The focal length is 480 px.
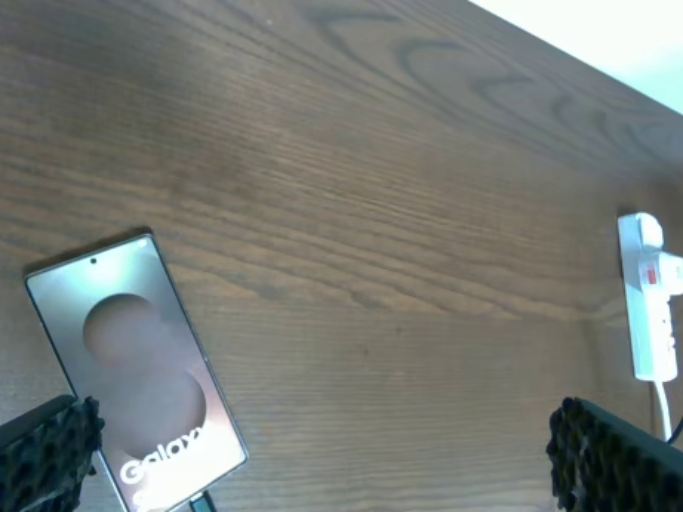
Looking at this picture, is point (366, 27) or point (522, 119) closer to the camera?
point (366, 27)

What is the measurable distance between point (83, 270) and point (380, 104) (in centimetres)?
28.9

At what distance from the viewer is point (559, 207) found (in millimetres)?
568

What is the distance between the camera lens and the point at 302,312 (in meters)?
0.364

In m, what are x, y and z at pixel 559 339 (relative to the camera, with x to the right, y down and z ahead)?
(0.234, 0.090, 0.526)

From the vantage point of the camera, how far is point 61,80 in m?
0.297

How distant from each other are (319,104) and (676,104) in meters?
0.676

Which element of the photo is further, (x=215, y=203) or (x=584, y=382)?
(x=584, y=382)

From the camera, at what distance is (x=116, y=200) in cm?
30.4

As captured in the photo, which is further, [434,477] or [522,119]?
[522,119]

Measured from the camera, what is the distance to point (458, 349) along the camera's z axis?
17.49 inches

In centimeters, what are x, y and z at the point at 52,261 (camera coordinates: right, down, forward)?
(-17.2, 0.3, 27.9)

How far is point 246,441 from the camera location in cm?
32.5

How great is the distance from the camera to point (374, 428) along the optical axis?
0.382m

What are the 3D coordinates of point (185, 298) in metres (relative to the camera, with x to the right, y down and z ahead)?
(-0.104, 0.028, 0.318)

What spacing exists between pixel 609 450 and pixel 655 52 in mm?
737

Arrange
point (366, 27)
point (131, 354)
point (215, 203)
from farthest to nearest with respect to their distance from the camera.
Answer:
point (366, 27) > point (215, 203) > point (131, 354)

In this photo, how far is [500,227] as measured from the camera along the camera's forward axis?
19.85 inches

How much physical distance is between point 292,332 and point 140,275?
4.61 inches

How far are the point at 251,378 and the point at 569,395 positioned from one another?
364 millimetres

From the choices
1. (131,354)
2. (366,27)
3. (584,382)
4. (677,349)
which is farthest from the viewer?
(677,349)

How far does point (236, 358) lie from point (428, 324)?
7.10 inches

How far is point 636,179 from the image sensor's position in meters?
0.681
